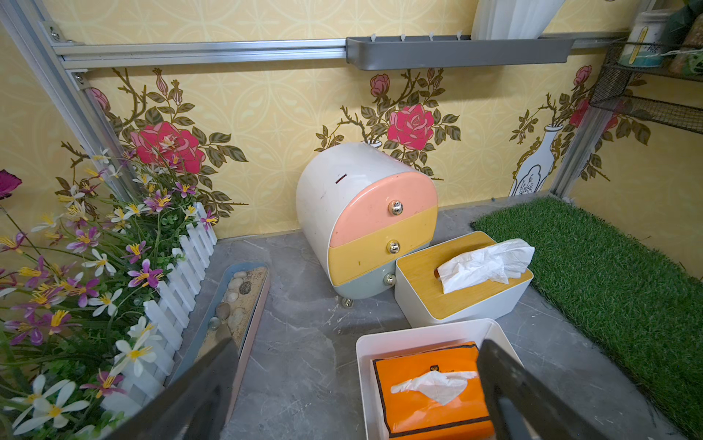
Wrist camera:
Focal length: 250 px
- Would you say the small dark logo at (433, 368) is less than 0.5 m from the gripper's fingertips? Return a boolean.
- true
